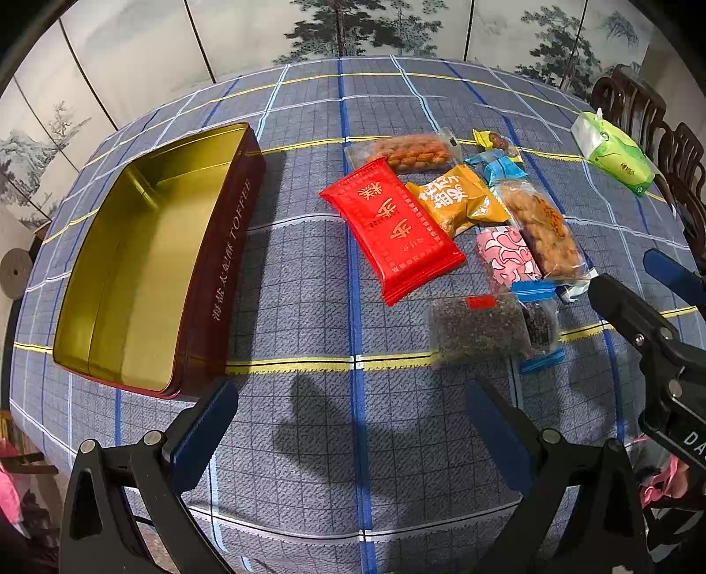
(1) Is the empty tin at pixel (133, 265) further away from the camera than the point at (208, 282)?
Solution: yes
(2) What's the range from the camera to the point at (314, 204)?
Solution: 212 mm
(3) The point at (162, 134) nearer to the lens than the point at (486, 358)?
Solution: no
